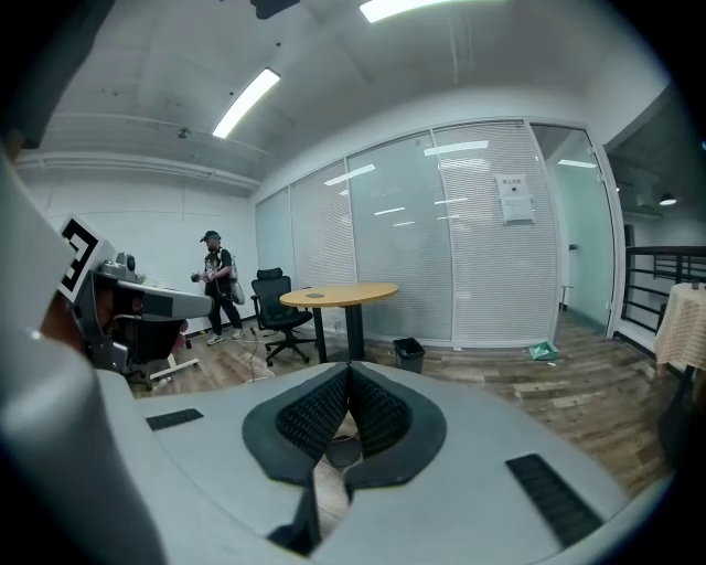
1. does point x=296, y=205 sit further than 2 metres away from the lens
yes
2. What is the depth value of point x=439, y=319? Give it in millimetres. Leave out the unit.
1600
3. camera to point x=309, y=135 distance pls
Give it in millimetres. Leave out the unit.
2107
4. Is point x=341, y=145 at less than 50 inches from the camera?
no
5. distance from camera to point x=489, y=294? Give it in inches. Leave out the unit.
52.5
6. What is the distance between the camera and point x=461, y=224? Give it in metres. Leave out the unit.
1.390
